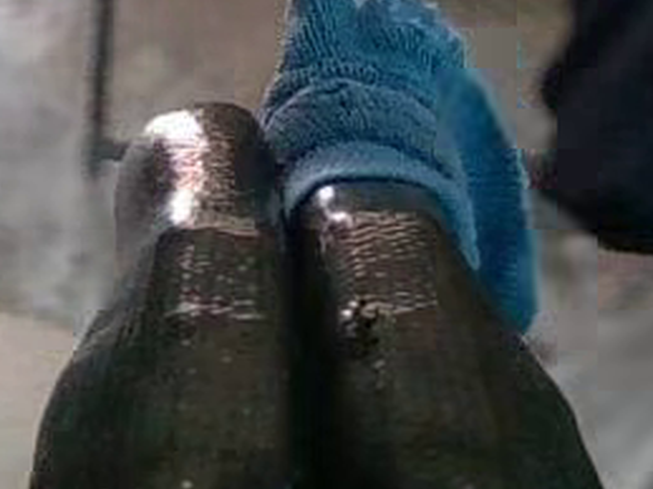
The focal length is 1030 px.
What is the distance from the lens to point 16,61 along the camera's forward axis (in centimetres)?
117.5

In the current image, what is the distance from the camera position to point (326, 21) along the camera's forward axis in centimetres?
9.8

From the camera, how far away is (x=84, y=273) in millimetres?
1003

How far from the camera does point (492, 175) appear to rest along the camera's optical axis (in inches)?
3.93

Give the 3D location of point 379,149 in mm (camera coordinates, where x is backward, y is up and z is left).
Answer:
(-88, 8, -4)

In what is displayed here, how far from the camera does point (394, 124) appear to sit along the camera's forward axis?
0.295 ft

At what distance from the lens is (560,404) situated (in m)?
0.068

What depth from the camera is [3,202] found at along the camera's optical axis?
1029 millimetres

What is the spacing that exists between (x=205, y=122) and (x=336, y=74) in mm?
13

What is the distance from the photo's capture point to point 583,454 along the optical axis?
6.6cm

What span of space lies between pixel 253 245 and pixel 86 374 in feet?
0.052

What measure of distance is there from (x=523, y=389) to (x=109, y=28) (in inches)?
39.19

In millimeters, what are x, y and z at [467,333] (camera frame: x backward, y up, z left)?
(-66, -5, -9)

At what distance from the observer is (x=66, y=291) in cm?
98.4

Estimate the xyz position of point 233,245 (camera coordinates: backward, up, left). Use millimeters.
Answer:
(-75, 0, 7)
